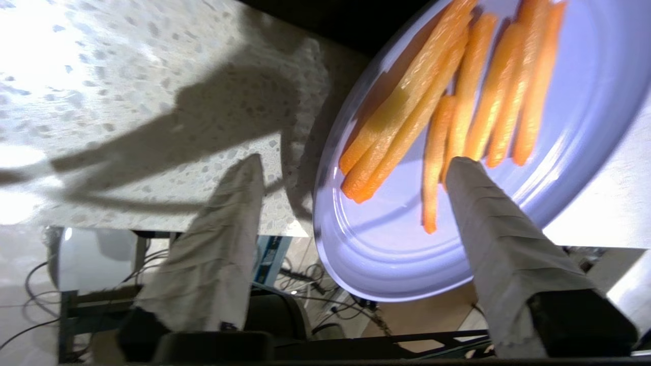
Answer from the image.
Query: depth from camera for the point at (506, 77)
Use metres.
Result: The camera is 0.155 metres from the point at (506, 77).
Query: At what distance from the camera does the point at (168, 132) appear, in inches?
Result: 5.4 inches or so.
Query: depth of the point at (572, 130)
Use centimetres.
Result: 19.7 centimetres, roughly.
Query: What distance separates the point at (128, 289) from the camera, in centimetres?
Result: Maybe 111.0 centimetres.
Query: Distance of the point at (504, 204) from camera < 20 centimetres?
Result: Yes
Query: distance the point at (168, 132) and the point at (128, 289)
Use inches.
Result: My estimate is 47.3 inches.
